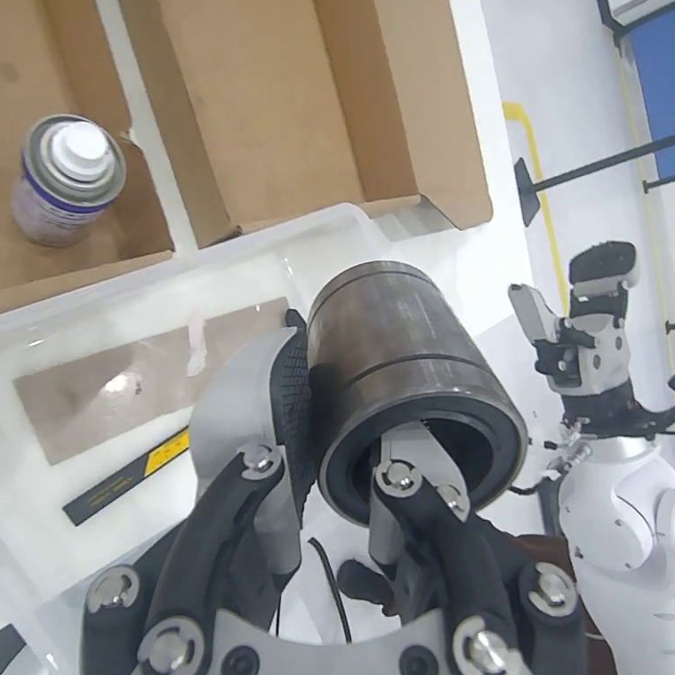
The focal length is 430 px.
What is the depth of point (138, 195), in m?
0.263
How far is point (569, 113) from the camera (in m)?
2.834
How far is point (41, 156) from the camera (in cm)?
18.6
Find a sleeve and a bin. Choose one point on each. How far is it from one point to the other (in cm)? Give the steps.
Sleeve: pixel (398, 357), depth ≈ 11.3 cm
Bin: pixel (78, 295), depth ≈ 19.6 cm
Offset across the image ≈ 14.0 cm
Depth offset = 19.6 - 11.3 = 8.3 cm
Straight-line distance = √(offset across the image² + depth offset²) = √(14.0² + 8.3²) = 16.3 cm
